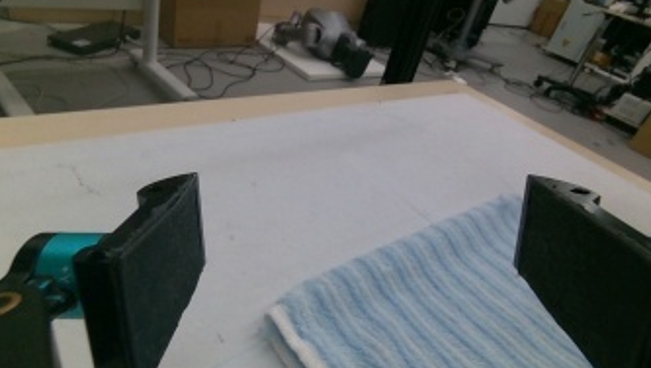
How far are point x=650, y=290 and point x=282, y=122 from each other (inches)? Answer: About 14.3 inches.
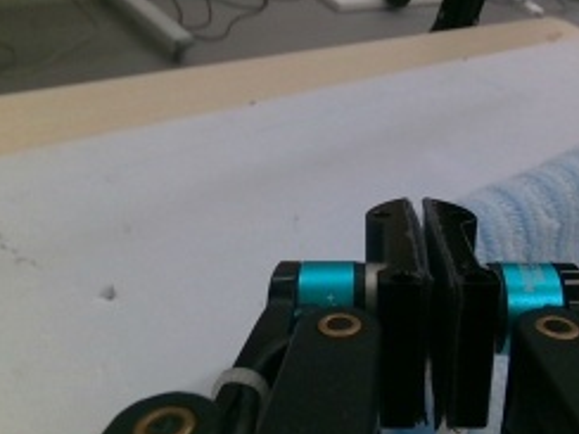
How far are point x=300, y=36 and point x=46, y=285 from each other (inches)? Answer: About 72.2 inches.
